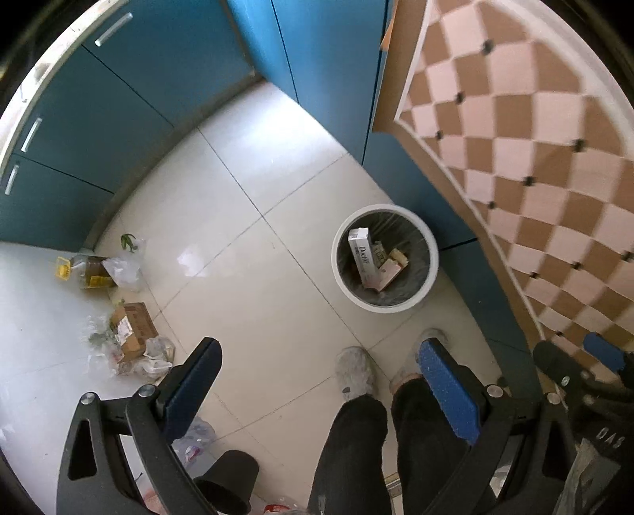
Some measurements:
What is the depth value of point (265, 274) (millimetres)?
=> 803 millimetres
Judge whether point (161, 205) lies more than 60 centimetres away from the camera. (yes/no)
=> yes
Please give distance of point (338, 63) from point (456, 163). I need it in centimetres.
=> 29.9 centimetres
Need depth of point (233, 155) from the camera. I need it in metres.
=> 0.835 metres
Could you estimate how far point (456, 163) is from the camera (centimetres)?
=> 26.6 centimetres
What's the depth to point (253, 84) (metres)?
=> 0.840 metres
